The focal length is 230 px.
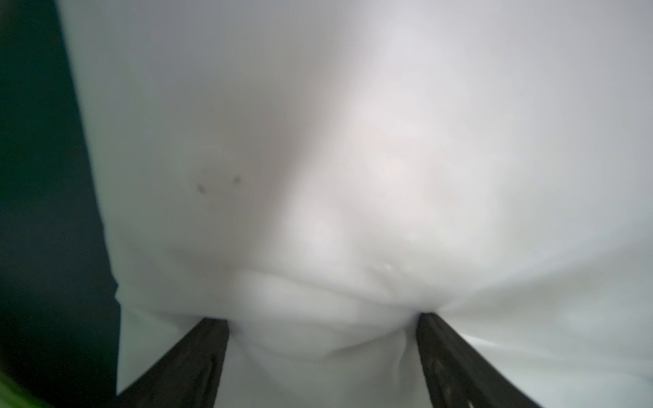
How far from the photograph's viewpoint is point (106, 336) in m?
0.103

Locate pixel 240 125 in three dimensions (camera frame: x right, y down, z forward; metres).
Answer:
(-0.028, -0.023, 0.076)

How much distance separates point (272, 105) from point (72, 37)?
0.210ft

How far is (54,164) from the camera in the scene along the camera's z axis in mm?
81

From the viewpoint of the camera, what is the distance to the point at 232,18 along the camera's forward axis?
6.8 cm

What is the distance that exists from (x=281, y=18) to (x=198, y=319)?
10.5 cm

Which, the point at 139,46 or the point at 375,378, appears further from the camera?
the point at 375,378

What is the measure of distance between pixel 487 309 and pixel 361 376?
5.8 centimetres

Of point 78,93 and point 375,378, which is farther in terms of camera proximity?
point 375,378

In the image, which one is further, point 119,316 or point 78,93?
point 119,316

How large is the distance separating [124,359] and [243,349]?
5.4 centimetres

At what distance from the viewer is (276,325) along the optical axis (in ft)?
0.302

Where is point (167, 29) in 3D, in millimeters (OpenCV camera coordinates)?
(-48, -49, 69)

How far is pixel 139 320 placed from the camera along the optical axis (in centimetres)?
9.4

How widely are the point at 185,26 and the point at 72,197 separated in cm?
7.3

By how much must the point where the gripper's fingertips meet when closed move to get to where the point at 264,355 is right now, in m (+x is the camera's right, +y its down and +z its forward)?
(-0.026, 0.012, 0.003)

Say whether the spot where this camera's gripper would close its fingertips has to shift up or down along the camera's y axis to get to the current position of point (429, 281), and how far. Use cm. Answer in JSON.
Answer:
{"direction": "up", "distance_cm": 2.1}

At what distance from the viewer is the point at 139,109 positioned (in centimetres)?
7.6

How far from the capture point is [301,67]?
0.228ft

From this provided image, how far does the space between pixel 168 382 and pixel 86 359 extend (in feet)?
0.283

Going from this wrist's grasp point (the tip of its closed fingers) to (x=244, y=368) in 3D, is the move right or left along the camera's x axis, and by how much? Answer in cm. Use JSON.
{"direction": "left", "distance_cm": 3.5}

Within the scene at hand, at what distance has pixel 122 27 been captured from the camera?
0.070 m

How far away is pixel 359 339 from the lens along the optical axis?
94mm

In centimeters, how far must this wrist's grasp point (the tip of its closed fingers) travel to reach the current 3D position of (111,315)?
9.3

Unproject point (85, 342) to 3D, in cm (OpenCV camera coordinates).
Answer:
(-10.9, 6.1, 10.4)
